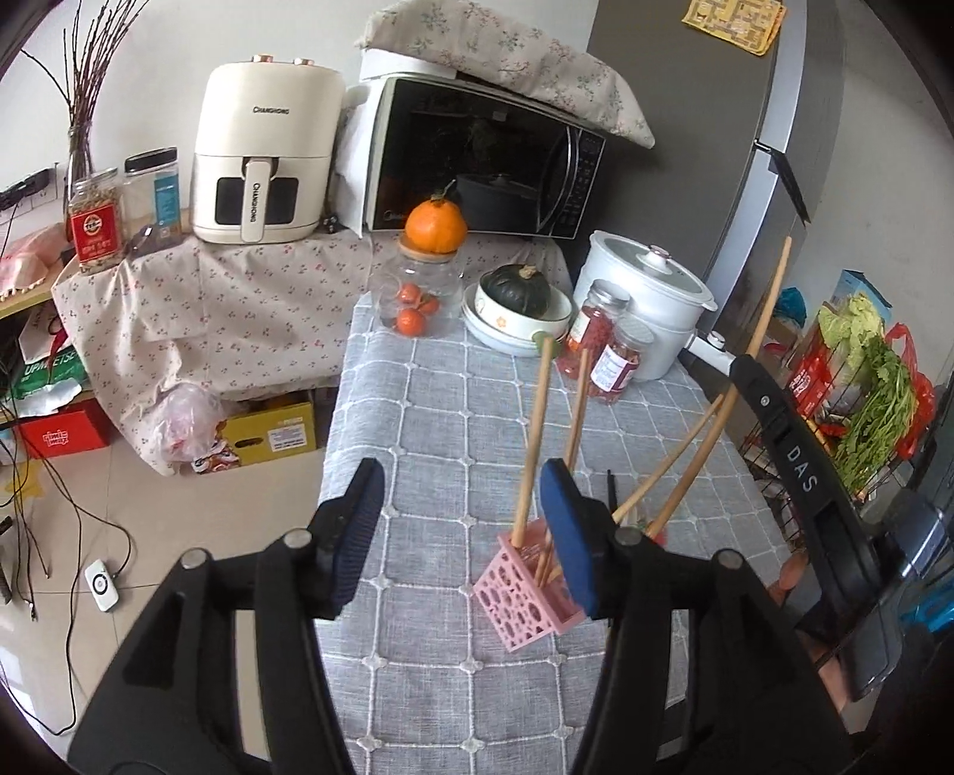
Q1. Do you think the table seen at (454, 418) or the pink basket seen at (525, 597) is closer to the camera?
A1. The pink basket

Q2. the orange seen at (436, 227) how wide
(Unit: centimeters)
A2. 7.9cm

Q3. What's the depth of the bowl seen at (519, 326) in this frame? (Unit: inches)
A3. 19.5in

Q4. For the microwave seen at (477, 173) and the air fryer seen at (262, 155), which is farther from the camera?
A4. The microwave

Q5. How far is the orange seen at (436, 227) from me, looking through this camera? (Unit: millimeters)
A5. 429mm

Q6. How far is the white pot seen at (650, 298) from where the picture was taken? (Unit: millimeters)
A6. 462mm

